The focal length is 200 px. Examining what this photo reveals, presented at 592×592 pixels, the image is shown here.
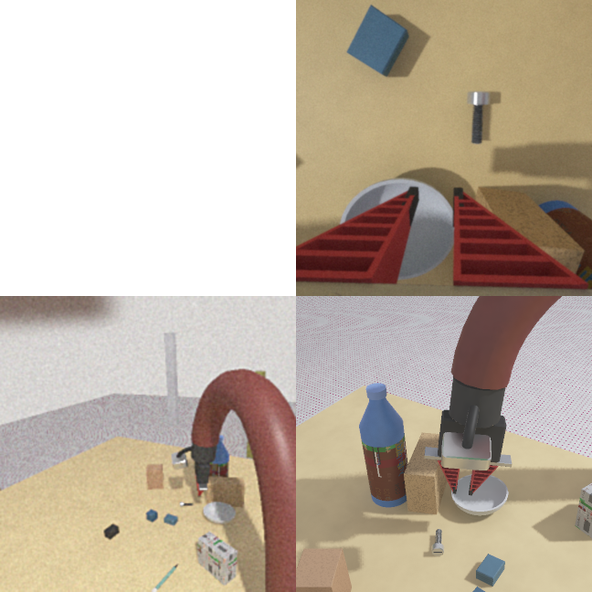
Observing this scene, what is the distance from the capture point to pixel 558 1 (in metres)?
0.165

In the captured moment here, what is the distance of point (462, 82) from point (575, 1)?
4.53 inches

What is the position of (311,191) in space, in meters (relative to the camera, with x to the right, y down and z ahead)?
(-0.117, 0.038, 0.186)

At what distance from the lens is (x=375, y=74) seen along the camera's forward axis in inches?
6.60

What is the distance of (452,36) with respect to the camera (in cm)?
16.5

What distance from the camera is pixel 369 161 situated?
0.184 metres

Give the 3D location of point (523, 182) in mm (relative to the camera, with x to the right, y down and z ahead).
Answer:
(80, 34, 201)

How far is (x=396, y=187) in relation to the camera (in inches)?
7.26

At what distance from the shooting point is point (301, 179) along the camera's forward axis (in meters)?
0.183

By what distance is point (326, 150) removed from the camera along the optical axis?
17.9 cm

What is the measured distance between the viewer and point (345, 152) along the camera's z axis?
0.592 ft

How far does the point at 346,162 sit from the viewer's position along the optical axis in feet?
0.599

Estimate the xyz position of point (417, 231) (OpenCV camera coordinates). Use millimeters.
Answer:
(-25, 80, 200)

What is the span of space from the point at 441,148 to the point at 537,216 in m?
0.098

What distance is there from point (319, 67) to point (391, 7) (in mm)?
72
